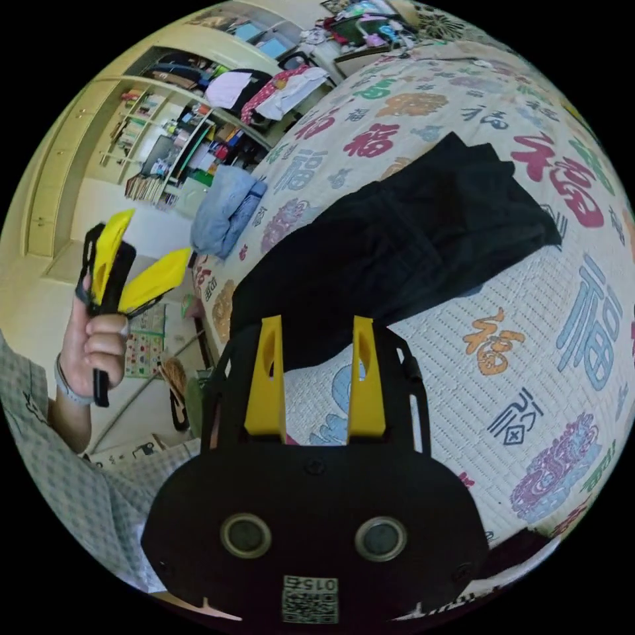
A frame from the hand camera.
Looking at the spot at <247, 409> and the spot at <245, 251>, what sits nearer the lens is the spot at <247, 409>.
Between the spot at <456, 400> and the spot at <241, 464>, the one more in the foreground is the spot at <241, 464>.
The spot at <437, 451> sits 136 mm from the camera.
